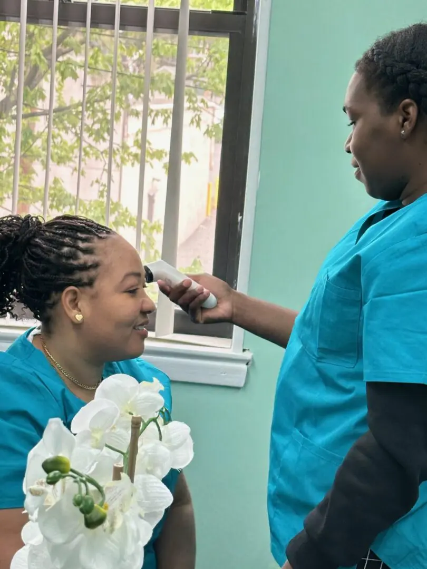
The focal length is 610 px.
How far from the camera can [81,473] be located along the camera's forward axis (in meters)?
0.43

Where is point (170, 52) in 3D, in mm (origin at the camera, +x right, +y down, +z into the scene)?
(-111, -592, 1554)

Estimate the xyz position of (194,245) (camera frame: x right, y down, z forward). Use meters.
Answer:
(-0.05, -0.11, 1.65)

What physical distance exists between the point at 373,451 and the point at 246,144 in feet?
3.48

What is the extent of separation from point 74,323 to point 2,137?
803 millimetres

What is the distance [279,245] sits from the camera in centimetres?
151

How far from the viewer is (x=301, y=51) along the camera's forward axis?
1444 millimetres

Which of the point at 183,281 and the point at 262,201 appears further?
the point at 262,201

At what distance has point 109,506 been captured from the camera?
44cm

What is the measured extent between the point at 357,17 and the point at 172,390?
101 centimetres

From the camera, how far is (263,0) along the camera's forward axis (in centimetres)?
143

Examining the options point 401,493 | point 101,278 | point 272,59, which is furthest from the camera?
point 272,59

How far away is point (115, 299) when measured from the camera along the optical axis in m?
1.04

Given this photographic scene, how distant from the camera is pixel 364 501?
0.70 meters

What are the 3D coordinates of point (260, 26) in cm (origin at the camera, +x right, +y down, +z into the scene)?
(11, -61, 144)

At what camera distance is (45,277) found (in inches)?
41.1

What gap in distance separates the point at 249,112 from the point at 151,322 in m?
0.62

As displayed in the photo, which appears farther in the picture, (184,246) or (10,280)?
(184,246)

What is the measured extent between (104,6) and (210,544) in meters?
1.42

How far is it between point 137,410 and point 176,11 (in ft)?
4.28

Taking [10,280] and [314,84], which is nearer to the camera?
[10,280]

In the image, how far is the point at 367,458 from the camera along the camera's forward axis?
2.29 feet

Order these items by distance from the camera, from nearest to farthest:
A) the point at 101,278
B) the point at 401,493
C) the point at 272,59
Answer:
the point at 401,493 < the point at 101,278 < the point at 272,59
